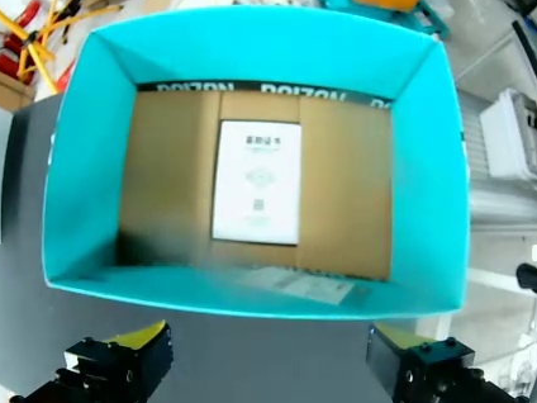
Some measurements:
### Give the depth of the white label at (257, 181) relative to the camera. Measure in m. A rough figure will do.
Estimated at 0.34 metres.

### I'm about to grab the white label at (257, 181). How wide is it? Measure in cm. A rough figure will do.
About 11 centimetres across.

